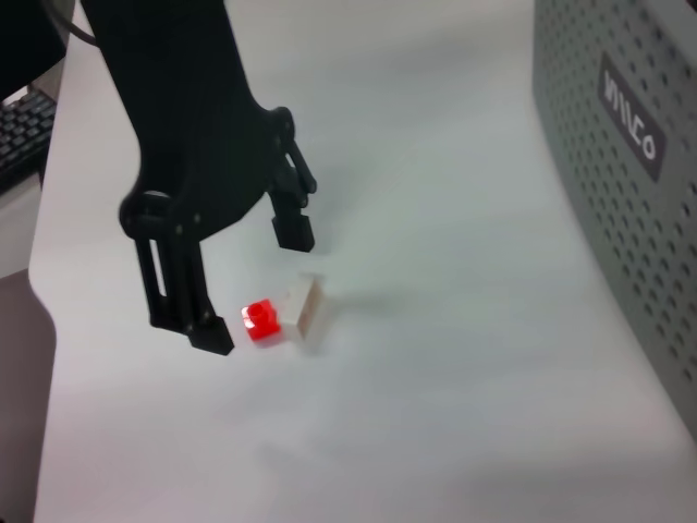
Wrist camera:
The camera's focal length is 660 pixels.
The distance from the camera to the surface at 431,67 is 0.445 meters.
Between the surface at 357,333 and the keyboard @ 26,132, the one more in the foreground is the surface at 357,333.
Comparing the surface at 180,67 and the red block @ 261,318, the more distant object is the red block @ 261,318.
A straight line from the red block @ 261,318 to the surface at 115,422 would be 0.085 meters long.
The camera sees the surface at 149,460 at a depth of 0.306 meters.
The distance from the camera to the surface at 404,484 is 0.280 meters.
